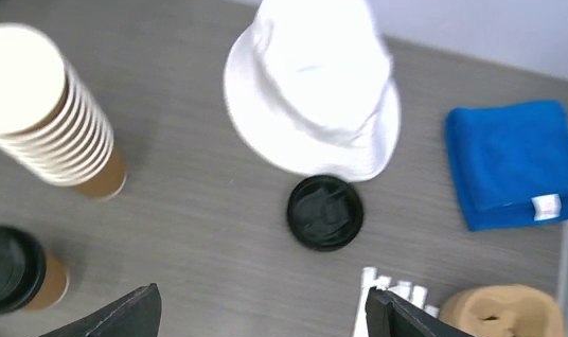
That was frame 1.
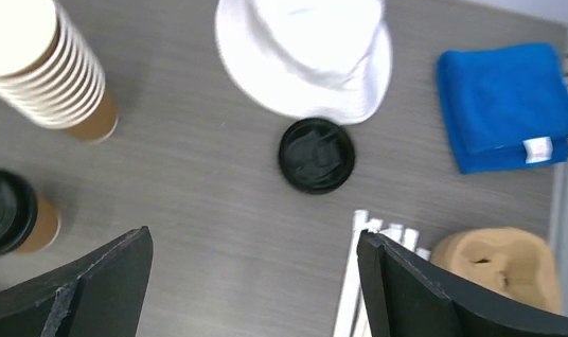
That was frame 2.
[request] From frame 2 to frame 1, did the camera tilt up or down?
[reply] Up
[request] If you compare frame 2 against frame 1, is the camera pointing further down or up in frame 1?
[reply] Up
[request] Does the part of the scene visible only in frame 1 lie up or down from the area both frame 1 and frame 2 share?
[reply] Up
